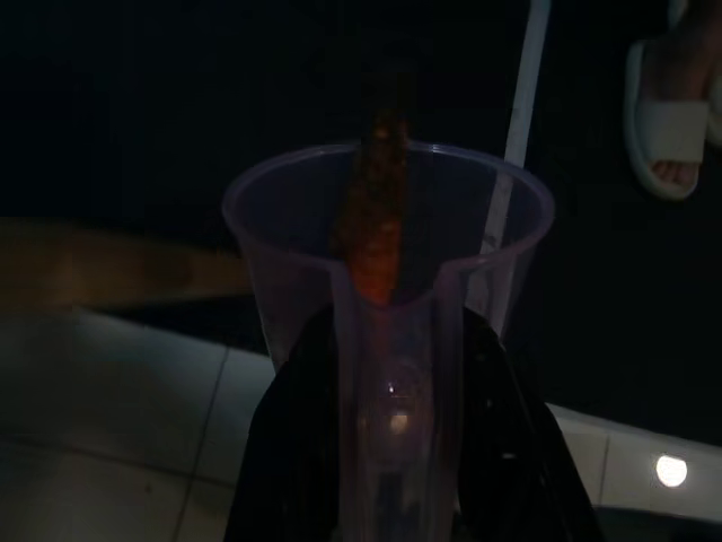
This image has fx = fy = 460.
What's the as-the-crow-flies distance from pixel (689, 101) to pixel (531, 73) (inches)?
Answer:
8.9 in
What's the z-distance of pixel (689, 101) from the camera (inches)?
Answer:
25.8 in
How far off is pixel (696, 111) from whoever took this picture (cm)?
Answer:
65.9 cm
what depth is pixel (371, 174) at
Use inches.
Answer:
5.4 in
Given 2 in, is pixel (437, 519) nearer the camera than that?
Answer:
no
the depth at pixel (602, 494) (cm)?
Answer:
59.1 cm
